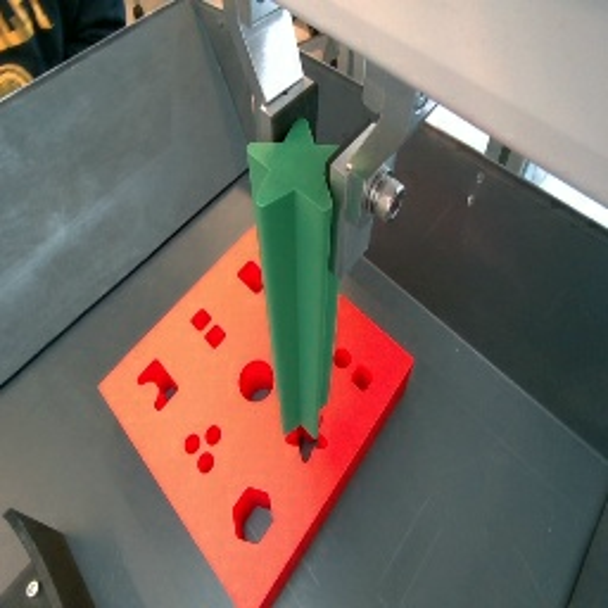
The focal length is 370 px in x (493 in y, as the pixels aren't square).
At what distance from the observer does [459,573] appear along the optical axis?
0.325 m

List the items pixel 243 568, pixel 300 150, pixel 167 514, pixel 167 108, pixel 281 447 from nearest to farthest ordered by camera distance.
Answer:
1. pixel 300 150
2. pixel 243 568
3. pixel 281 447
4. pixel 167 514
5. pixel 167 108

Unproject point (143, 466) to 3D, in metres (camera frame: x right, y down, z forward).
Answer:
(-0.159, 0.127, 0.382)

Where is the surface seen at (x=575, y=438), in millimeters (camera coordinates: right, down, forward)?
(282, 102, 371)

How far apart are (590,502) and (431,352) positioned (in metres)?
0.175

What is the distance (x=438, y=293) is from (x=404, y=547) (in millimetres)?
211

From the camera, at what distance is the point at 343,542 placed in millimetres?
341

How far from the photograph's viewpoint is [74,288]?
465mm

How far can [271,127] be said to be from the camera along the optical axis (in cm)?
12.8

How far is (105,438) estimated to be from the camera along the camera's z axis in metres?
0.398

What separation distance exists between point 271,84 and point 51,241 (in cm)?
43.1

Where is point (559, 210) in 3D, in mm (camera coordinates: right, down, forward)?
(219, -59, 307)

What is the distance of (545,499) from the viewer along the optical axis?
1.141 feet

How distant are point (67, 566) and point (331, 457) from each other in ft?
0.806

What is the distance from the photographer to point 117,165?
1.579 feet

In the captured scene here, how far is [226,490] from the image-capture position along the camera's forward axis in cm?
32.0

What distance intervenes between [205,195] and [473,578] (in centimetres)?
47.9

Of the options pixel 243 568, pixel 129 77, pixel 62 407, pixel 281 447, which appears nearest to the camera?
pixel 243 568

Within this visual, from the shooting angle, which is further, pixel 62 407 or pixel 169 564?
pixel 62 407

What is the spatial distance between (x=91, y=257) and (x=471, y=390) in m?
0.473

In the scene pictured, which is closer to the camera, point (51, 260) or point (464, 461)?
point (464, 461)

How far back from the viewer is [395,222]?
0.436 meters

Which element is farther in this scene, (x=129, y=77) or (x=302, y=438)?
(x=129, y=77)
